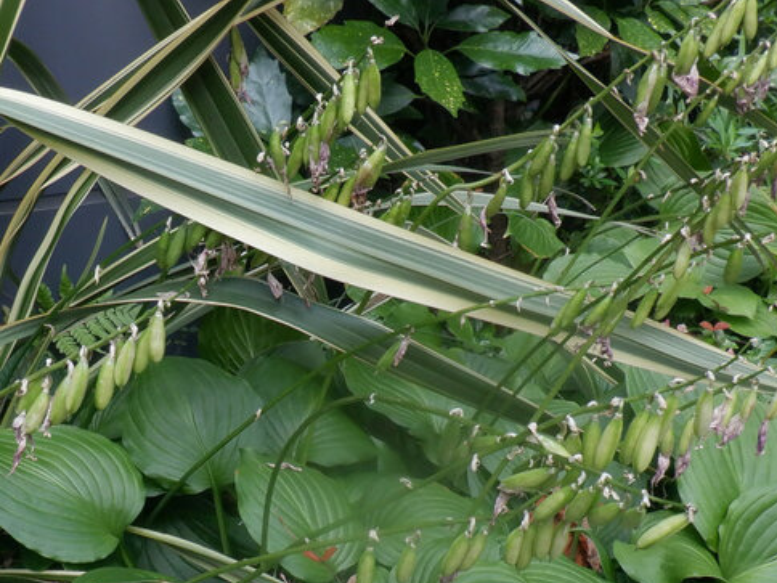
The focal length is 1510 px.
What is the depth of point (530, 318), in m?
1.176
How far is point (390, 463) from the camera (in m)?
1.412
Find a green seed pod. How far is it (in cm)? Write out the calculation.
Pixel: (77, 384)
Opposite edges: (71, 413), (84, 347)
Span in the image = sqrt((84 - 71)^2 + (413 - 347)^2) = 67 px
Real span: about 4.4 cm
Depth = focal length * real span / span in the image = 1510 * 4.4 / 67 = 99.2 cm
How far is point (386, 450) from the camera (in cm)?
142.5
